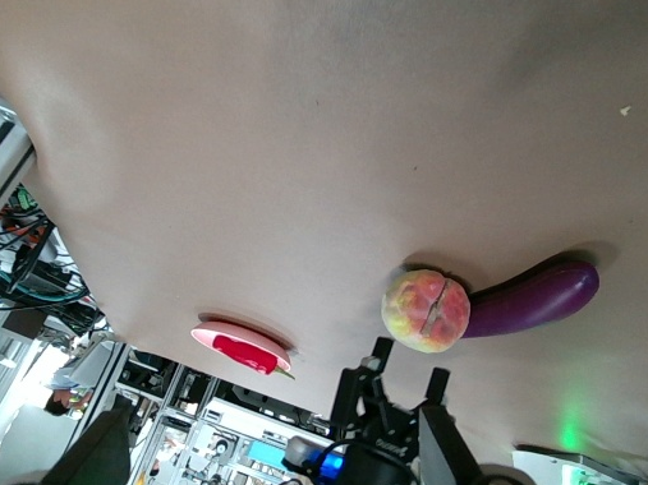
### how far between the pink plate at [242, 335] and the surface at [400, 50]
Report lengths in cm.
66.6 centimetres

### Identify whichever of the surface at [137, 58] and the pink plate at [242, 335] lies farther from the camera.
The pink plate at [242, 335]

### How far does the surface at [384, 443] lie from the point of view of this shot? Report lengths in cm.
48.3 centimetres

